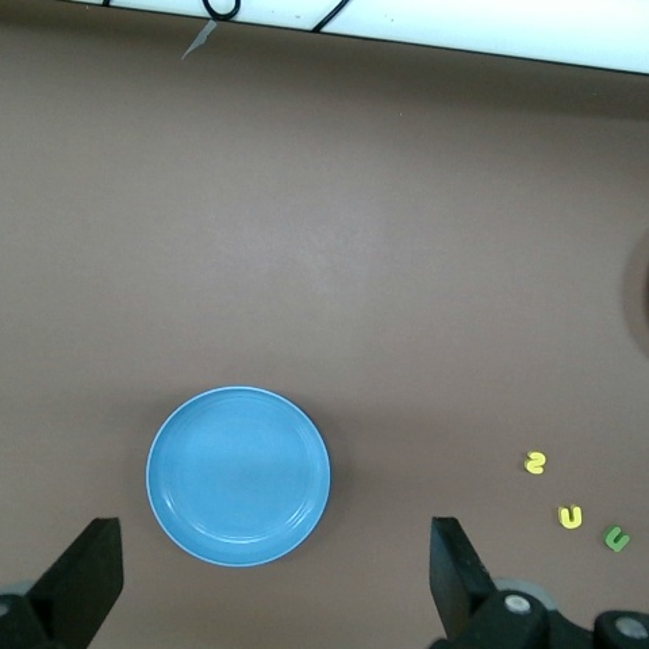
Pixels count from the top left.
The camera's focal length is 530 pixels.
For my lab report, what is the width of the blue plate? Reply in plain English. Looks like 19.8 centimeters.
